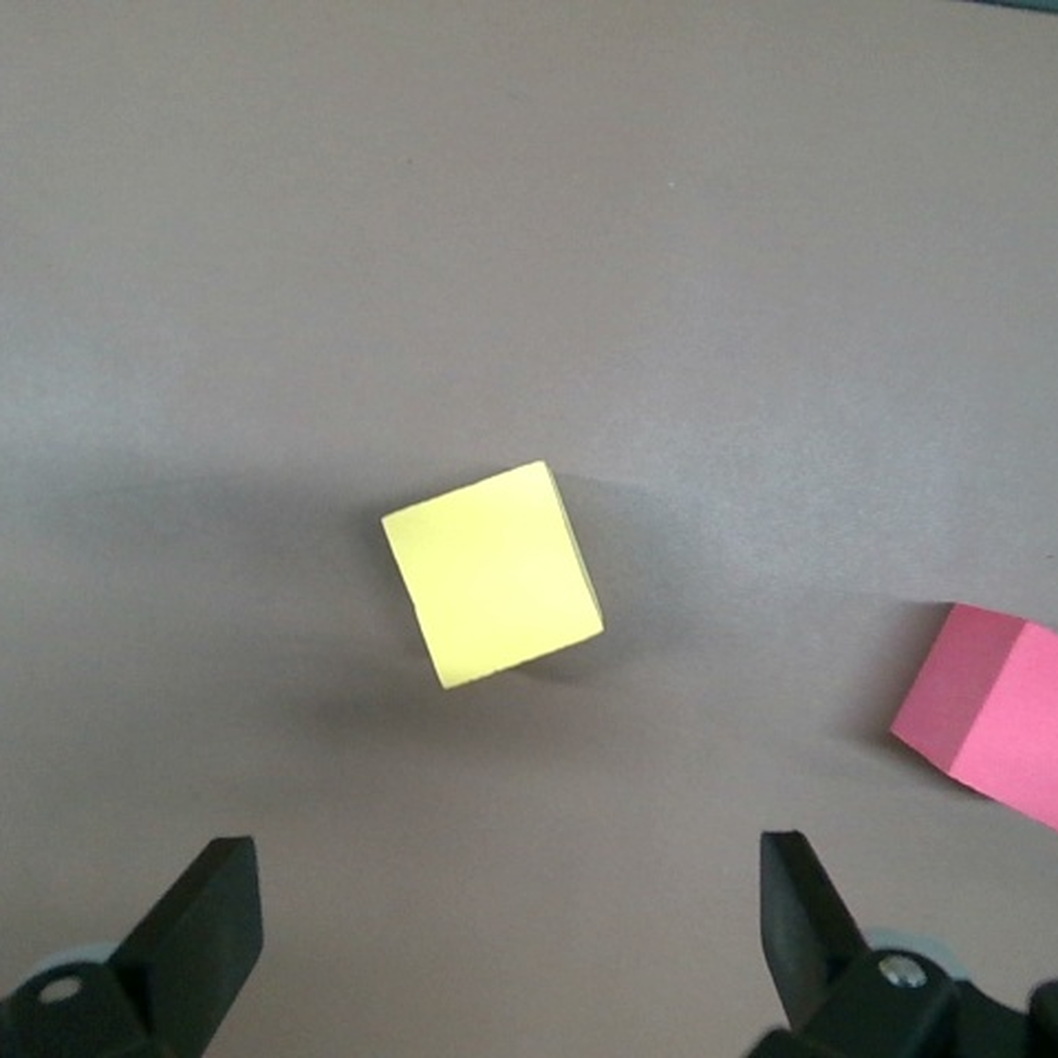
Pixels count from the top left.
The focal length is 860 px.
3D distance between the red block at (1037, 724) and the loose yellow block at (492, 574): 19.0 cm.
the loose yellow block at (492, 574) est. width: 6.0 cm.
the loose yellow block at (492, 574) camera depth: 28.9 cm.
